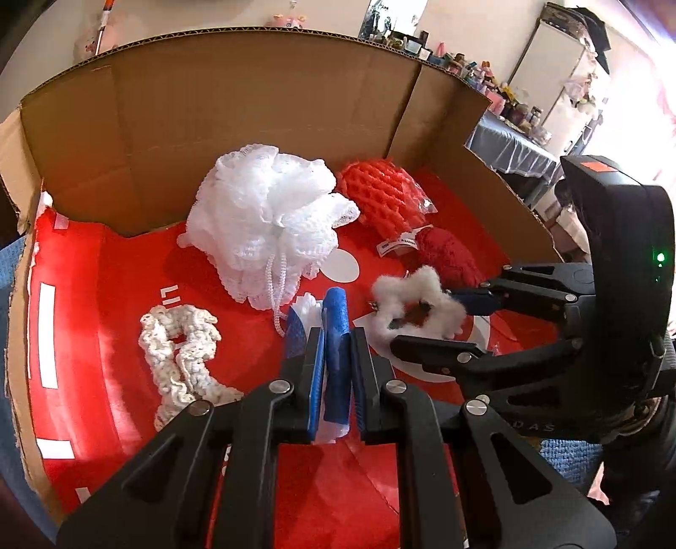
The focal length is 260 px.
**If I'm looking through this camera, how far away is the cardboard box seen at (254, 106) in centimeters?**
13 cm

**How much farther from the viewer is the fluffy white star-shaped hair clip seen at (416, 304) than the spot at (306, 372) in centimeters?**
8 cm

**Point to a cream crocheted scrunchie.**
(182, 351)

